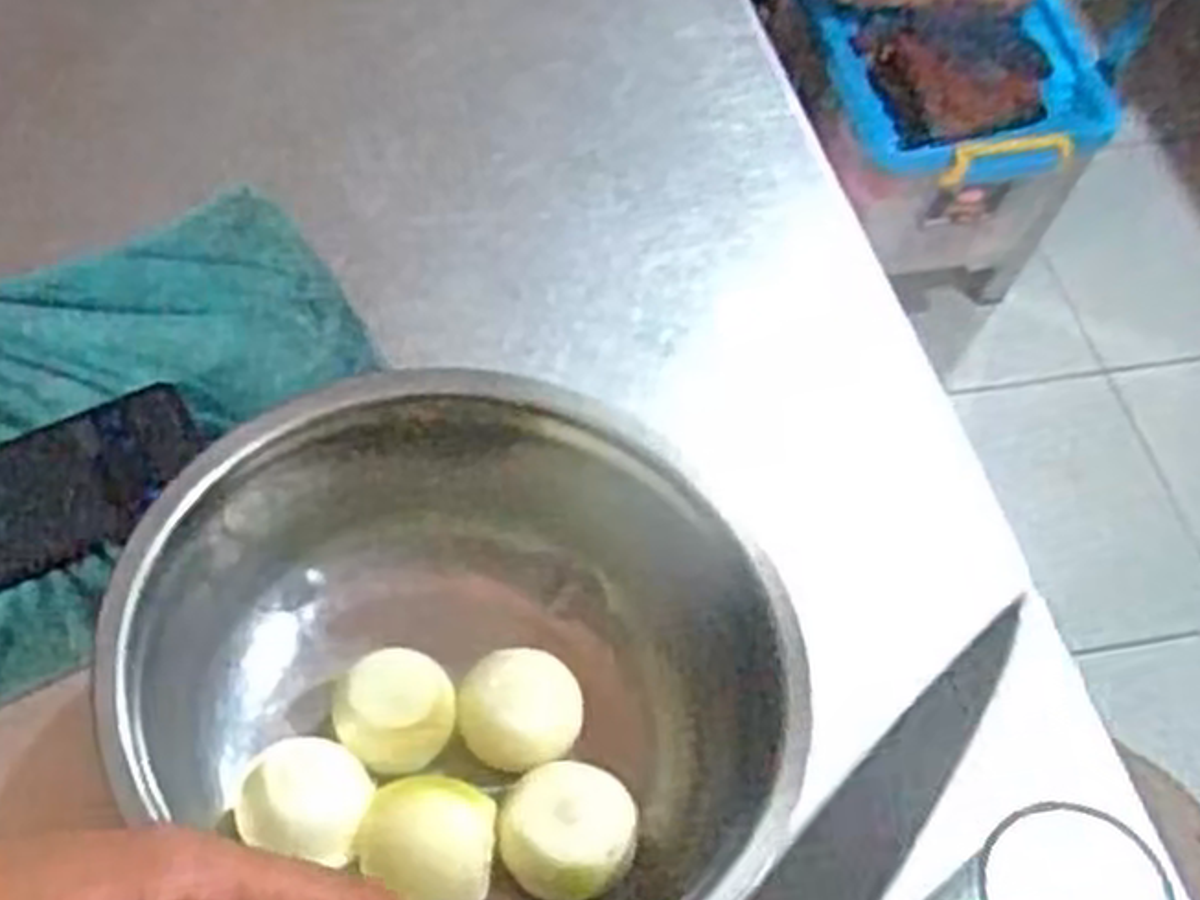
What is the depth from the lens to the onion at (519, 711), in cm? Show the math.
Edge pixels: (455, 711), (584, 711)
Physical size parallel to the image plane ≈ 5.9 cm
Apparent size = 584 - 455 = 129 px
Focal length ≈ 1390 px
Depth = focal length · physical size / apparent size = 1390 · 5.9 / 129 = 63.6 cm
